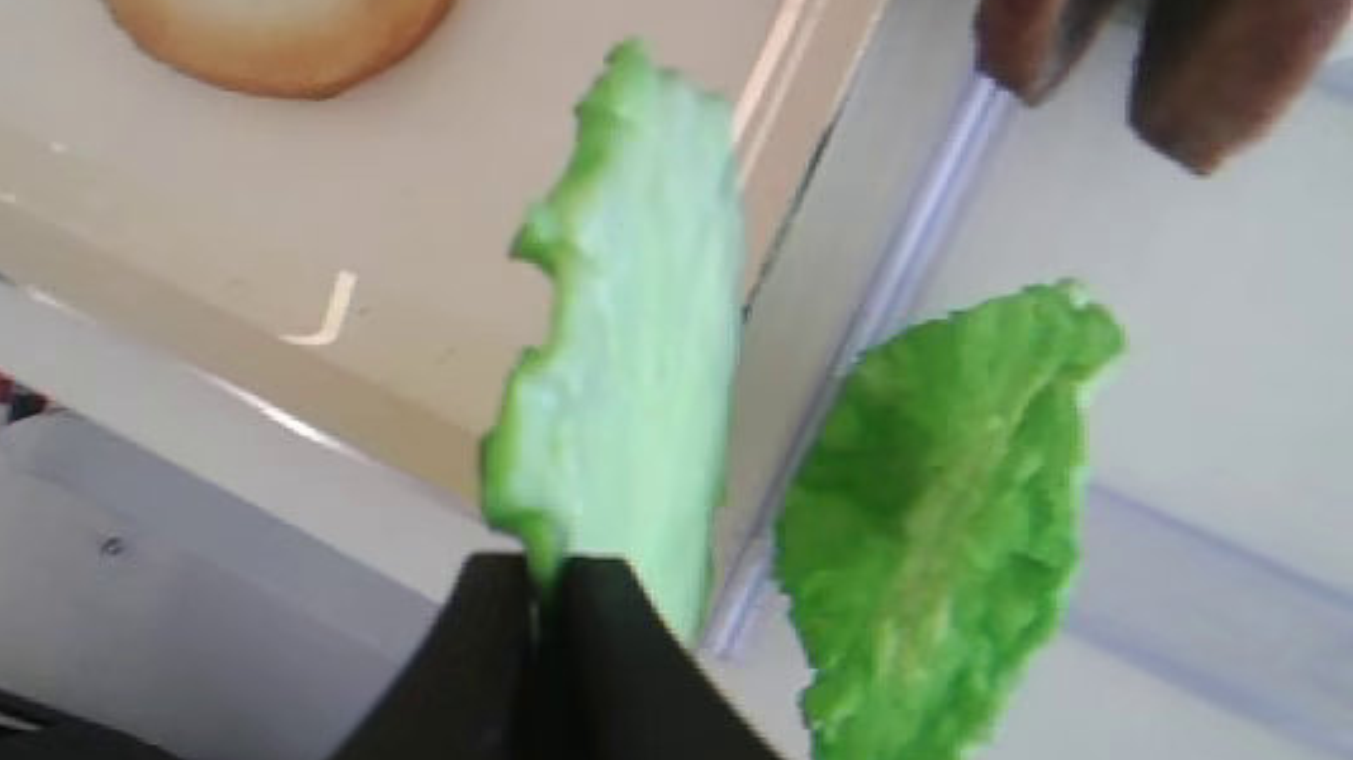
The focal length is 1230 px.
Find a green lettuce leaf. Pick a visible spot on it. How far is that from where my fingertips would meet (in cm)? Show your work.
Where the fingertips would meet: at (545, 639), depth ≈ 12.2 cm
Green lettuce leaf: at (928, 520), depth ≈ 25.0 cm
Forward = object depth - fingertip depth = 25.0 - 12.2 = 12.8 cm
Right of the fingertips ≈ 7.7 cm
Down from the fingertips ≈ 0.2 cm
Distance = √(forward² + right² + down²) = √(12.8² + 7.7² + 0.2²) = 14.9 cm
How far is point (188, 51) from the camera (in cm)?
29.3
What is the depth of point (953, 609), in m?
0.22
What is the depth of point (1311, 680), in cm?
27.1
